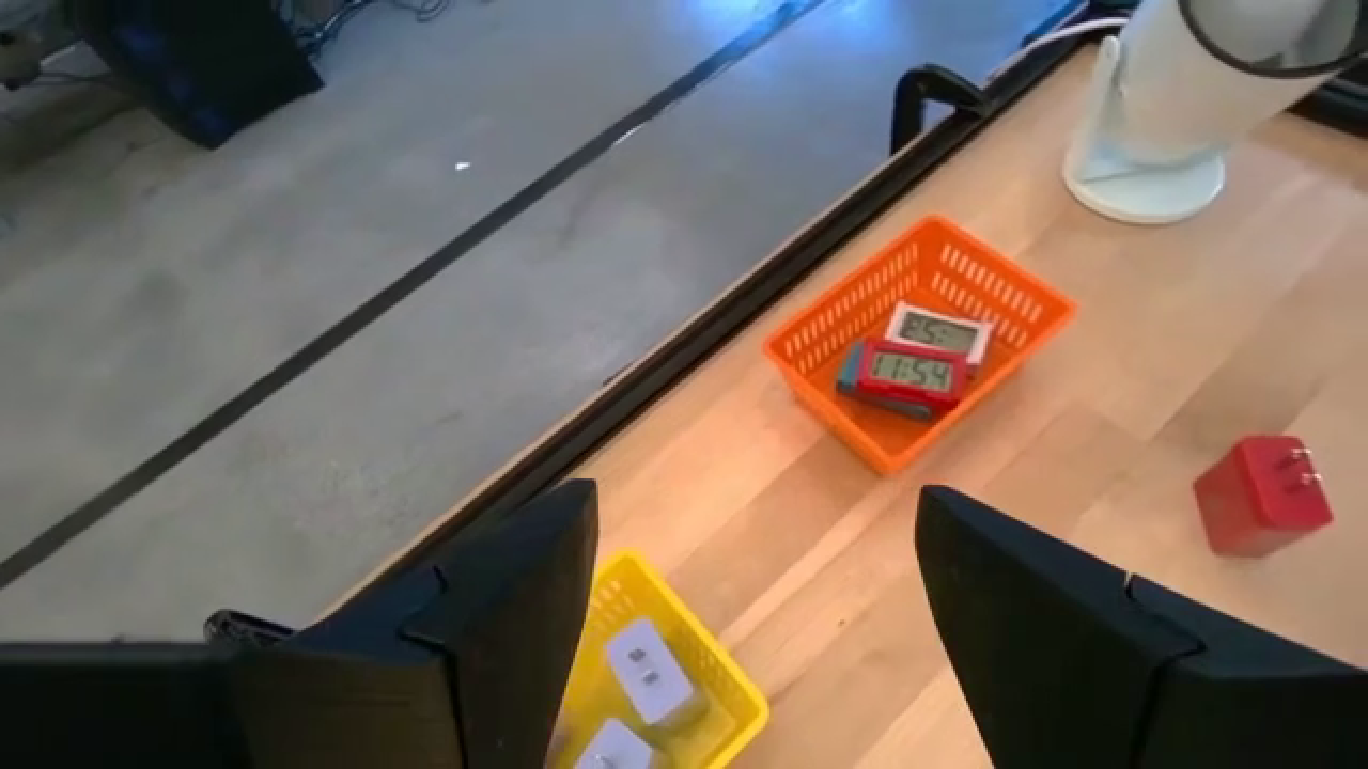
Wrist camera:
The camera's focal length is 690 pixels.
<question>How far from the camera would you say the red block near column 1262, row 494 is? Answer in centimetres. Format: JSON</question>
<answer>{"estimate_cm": 33.2}</answer>
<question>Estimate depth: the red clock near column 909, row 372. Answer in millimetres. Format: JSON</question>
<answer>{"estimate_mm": 423}</answer>
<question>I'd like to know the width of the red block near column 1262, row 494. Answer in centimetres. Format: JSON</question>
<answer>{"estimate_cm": 5.9}</answer>
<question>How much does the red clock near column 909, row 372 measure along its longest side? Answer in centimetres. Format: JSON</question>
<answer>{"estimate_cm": 6.3}</answer>
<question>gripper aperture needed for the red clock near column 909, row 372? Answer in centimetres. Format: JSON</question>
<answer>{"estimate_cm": 3.7}</answer>
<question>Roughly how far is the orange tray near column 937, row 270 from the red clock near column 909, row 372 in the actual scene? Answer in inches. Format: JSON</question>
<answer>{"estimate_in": 3.7}</answer>
